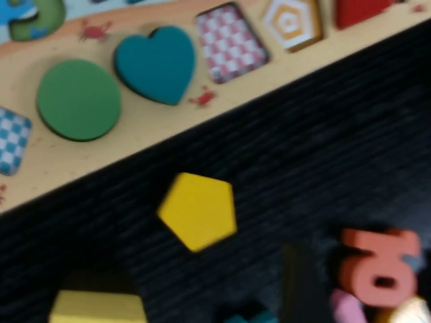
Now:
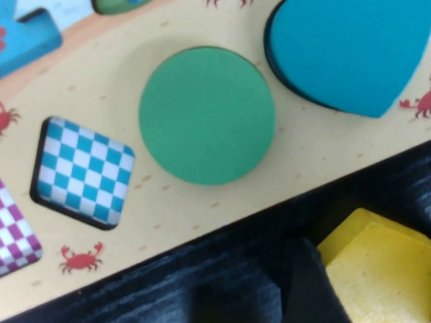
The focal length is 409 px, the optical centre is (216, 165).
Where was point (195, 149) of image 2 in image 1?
[72, 116]
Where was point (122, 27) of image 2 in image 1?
[28, 49]
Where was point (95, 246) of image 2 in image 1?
[1, 187]
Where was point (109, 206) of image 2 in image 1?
[11, 163]
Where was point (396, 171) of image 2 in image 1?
[194, 142]
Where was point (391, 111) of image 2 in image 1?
[183, 103]
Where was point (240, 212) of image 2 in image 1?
[101, 162]
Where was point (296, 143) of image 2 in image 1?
[134, 119]
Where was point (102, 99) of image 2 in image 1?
[11, 89]
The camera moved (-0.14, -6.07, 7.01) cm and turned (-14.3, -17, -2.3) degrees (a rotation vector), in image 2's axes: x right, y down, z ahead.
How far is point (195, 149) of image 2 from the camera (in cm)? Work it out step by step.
Same point in image 1: (72, 116)
Lens distortion: small
Corrected for the turn = (72, 116) rotated by (14.3, 17, 2.3) degrees = (199, 9)
Parallax in y = 9 - 149 = -140 px
Pixels from centre = 9 - 165 = -156 px
Depth = (focal length * move down - pixels from centre * move ahead) / parallax = (409 * (-6.07) - (-156) * 7.01) / (-140) = (-2482.63 - (-1093.56)) / (-140) = -1389.07 / (-140) = 9.9 cm
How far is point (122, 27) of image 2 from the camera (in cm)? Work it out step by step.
Same point in image 1: (28, 49)
Lens distortion: small
Corrected for the turn = (28, 49) rotated by (14.3, 17, 2.3) degrees = (156, -62)
Parallax in y = -62 - 27 = -89 px
Pixels from centre = -62 - 165 = -227 px
Depth = (focal length * move down - pixels from centre * move ahead) / parallax = (409 * (-6.07) - (-227) * 7.01) / (-89) = (-2482.63 - (-1591.27)) / (-89) = -891.36 / (-89) = 10.0 cm
